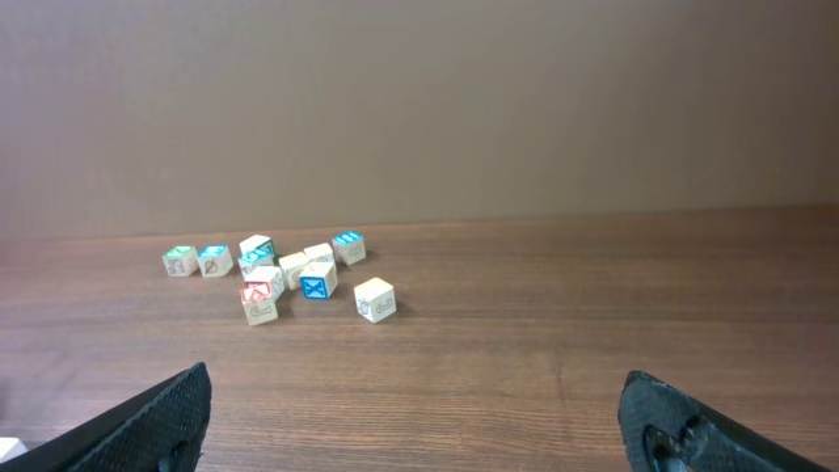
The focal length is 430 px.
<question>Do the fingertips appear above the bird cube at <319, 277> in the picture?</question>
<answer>no</answer>
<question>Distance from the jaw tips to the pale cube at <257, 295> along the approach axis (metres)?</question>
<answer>0.298</answer>
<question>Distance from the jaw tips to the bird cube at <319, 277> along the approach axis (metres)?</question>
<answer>0.330</answer>
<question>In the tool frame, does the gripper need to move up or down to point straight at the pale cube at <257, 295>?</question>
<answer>down</answer>
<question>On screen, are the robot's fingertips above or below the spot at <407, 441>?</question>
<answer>above</answer>
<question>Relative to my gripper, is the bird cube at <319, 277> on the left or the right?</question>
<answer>left</answer>
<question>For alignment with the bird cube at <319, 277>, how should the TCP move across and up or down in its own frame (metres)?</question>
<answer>left by 0.107, then down by 0.164</answer>
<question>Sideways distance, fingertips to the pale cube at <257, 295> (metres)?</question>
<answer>left by 0.164</answer>
